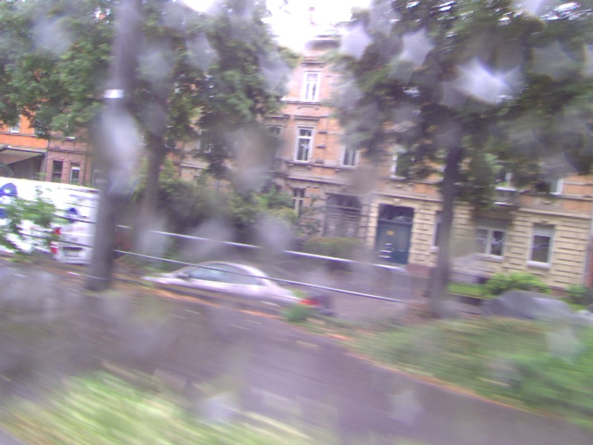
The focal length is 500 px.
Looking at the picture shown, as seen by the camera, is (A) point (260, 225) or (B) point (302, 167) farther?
(B) point (302, 167)

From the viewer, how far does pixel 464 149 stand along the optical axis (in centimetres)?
1797

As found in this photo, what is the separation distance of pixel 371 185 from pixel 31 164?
91.6ft

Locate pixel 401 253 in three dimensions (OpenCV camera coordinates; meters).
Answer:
(6.04, 1.69, 28.50)

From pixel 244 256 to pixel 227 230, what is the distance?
1.50 m

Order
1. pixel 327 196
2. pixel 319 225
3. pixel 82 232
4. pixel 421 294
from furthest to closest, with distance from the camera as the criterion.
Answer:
1. pixel 327 196
2. pixel 319 225
3. pixel 421 294
4. pixel 82 232

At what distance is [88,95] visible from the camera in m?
15.8

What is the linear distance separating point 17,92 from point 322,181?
52.5 ft

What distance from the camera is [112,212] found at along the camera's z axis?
742cm

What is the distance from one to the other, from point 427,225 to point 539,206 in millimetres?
5864

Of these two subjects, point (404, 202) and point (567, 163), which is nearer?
point (567, 163)

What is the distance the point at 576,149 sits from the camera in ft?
42.6

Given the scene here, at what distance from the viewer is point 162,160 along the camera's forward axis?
2191 centimetres

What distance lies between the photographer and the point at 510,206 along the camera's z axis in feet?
82.0

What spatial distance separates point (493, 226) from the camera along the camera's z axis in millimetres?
26585

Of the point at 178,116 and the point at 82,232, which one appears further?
the point at 178,116

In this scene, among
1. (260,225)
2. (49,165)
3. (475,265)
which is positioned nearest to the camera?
(260,225)

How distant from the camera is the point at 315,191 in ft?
100

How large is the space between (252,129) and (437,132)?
7162 millimetres

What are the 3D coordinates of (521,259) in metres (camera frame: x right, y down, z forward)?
(11.83, 1.89, 25.76)

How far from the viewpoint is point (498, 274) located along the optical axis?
2278 centimetres

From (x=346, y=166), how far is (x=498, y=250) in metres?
11.1

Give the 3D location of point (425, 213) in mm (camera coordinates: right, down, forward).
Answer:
(7253, -478, 27852)
